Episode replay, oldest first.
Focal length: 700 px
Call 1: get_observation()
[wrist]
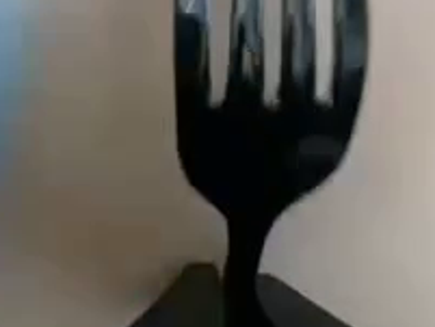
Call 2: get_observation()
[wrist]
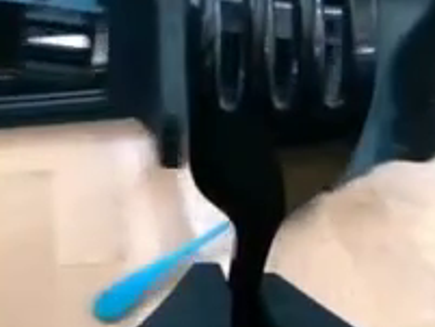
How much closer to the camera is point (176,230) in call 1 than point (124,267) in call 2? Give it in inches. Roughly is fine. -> 13
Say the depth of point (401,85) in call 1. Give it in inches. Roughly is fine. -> 4
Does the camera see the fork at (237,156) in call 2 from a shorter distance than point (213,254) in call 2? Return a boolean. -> True
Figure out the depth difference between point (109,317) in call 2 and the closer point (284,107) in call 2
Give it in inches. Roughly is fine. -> 12
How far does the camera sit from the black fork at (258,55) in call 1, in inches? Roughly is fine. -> 4
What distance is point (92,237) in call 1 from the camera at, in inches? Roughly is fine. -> 4
